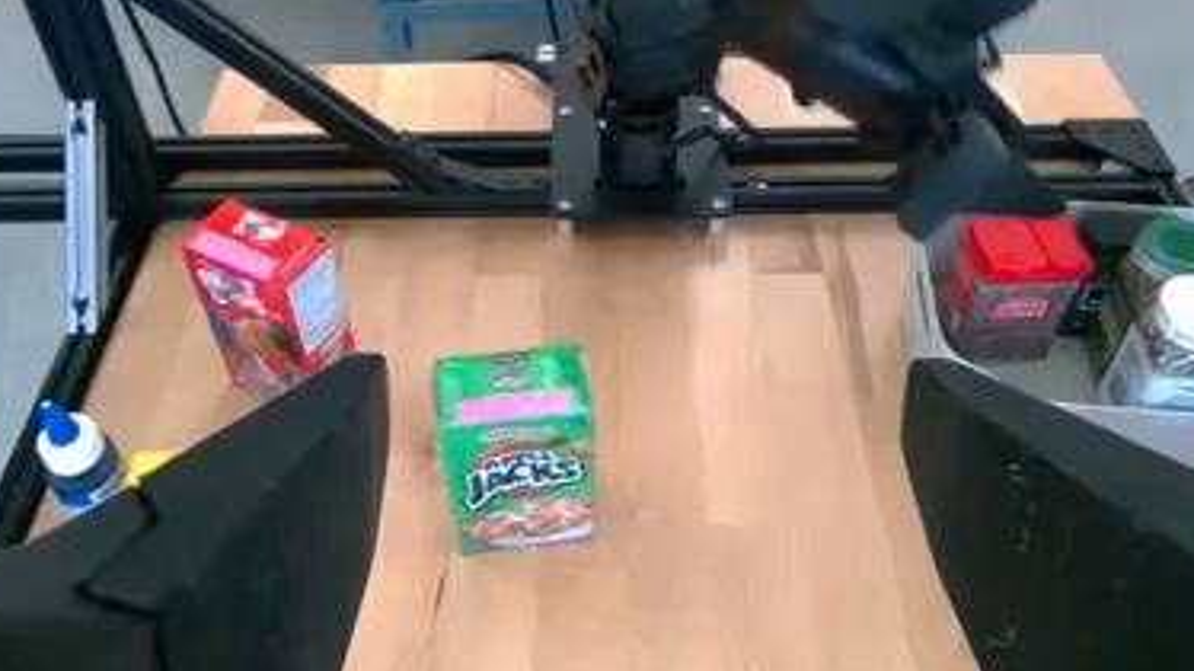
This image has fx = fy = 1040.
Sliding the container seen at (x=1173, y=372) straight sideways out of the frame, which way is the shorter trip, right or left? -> Right.
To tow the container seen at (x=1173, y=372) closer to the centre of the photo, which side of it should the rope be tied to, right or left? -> Left.
